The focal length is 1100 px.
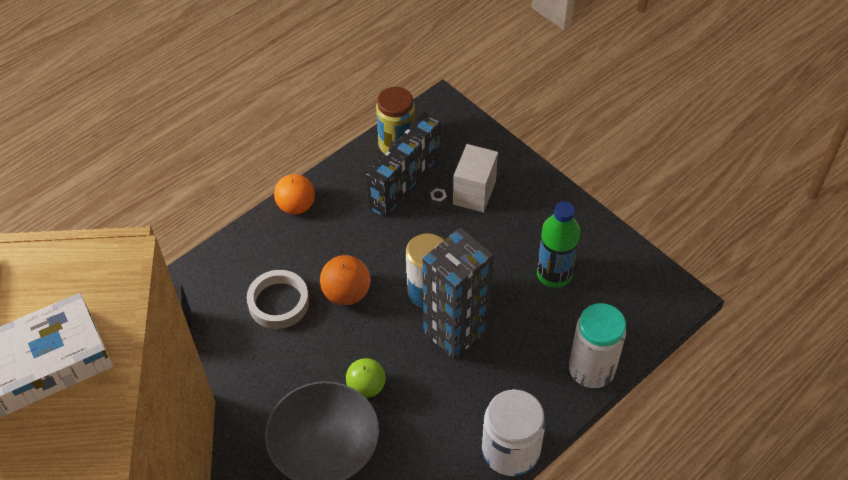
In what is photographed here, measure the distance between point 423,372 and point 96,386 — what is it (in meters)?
0.614

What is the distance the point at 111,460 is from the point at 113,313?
183 millimetres

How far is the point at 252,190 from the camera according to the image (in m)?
3.081

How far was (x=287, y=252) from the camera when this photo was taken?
183.5 cm

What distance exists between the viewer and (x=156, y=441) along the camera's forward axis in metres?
1.273

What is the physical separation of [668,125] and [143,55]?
1604mm

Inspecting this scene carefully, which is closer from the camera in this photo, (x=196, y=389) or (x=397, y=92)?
(x=196, y=389)

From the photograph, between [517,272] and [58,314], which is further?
[517,272]

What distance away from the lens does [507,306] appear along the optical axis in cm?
176.9

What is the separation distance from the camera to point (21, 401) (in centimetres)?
118.0

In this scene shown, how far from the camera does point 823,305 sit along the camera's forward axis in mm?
2843

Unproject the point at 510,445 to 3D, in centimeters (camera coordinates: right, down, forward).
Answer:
(11.9, 28.4, 152.0)

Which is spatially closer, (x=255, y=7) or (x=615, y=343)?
(x=615, y=343)

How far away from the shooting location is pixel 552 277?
176.7 cm

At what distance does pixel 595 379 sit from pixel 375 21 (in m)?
2.065

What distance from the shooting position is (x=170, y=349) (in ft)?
4.505

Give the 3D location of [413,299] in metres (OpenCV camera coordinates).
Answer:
(-0.017, 0.095, 1.760)
